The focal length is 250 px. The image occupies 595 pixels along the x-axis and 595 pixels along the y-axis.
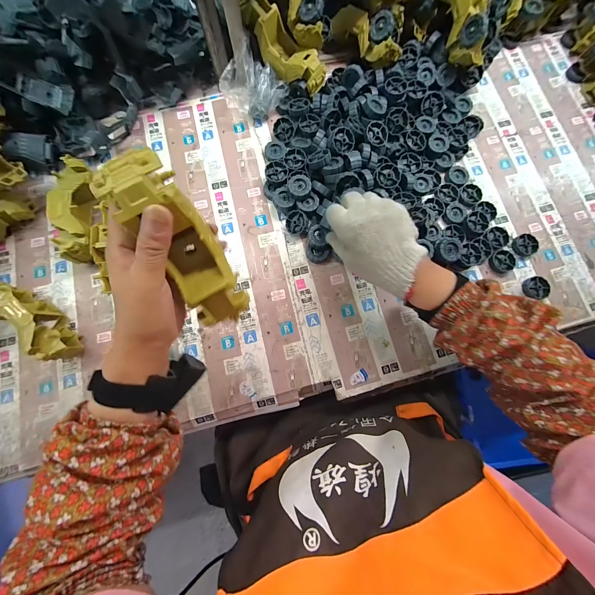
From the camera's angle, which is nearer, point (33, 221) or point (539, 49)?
point (33, 221)

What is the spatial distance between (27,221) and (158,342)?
17.26 inches

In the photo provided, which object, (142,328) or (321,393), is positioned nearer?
(142,328)

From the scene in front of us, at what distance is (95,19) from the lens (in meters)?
0.359

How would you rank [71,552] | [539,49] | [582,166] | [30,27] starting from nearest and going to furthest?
[71,552], [30,27], [582,166], [539,49]

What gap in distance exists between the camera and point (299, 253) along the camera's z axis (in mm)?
425

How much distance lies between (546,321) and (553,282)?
249mm

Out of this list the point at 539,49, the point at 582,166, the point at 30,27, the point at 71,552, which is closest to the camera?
the point at 71,552

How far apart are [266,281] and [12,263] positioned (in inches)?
17.33

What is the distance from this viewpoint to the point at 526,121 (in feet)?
1.594

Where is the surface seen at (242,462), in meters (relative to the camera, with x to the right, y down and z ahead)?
(-0.094, 0.283, 0.428)

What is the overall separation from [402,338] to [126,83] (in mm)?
621

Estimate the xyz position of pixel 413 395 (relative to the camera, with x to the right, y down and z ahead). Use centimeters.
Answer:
(20.4, 17.2, 44.0)

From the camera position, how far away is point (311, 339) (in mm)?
400

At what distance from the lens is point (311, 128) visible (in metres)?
0.445

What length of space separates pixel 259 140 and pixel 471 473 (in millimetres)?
552

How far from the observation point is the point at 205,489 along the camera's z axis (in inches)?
16.45

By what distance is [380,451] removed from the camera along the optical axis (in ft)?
0.994

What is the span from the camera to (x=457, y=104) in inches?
18.87

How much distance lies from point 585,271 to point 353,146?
0.448 m

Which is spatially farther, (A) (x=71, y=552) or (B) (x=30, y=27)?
(B) (x=30, y=27)

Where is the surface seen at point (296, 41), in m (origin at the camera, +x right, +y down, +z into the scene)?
(-0.002, -0.440, 0.429)

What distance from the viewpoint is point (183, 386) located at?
0.294m
